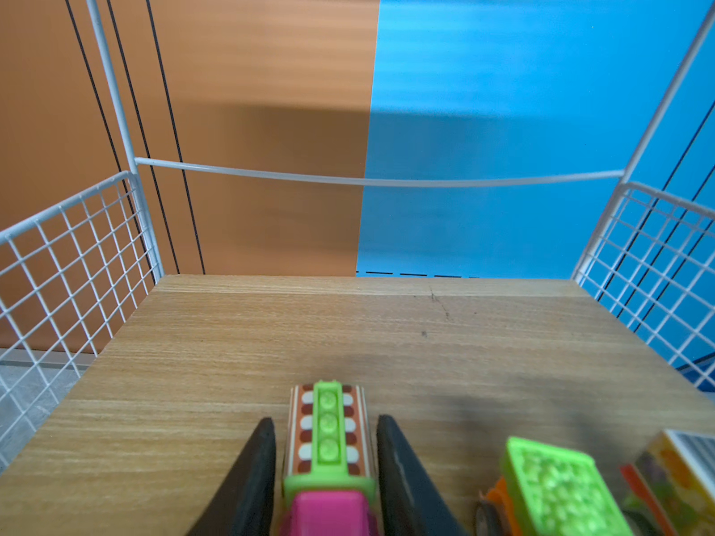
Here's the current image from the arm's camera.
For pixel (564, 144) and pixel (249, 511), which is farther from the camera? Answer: pixel (564, 144)
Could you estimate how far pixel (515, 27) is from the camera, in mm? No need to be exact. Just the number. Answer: 272
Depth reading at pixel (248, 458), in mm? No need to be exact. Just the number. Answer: 73
